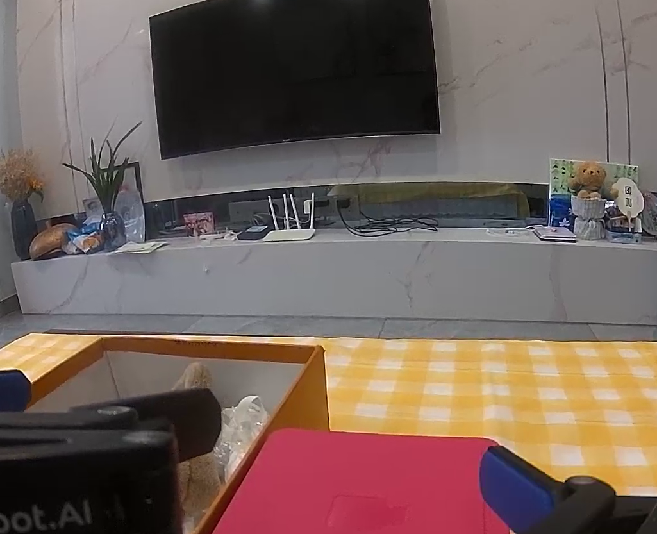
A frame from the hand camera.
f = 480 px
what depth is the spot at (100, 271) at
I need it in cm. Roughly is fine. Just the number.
210
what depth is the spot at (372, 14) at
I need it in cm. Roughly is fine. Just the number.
167
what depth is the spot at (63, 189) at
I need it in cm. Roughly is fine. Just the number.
235
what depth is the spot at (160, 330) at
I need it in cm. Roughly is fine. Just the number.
190
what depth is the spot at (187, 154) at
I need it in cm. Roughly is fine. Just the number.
201
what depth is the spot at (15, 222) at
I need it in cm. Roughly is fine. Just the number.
225
